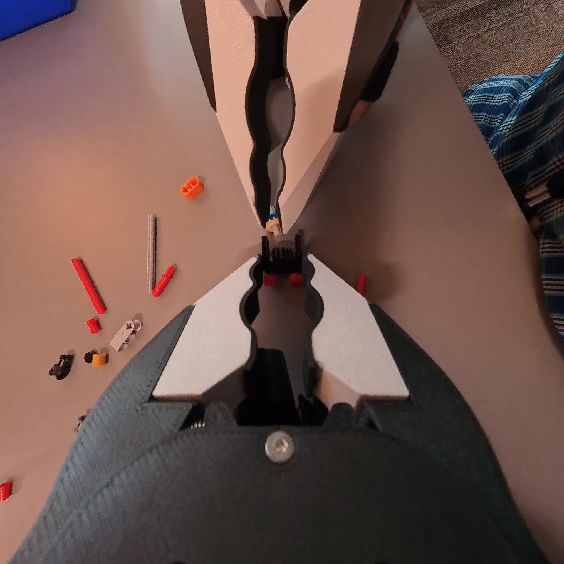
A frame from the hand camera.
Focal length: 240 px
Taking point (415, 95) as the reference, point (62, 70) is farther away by 4 centimetres.
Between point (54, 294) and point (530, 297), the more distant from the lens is point (54, 294).
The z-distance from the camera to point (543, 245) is 13 centimetres.
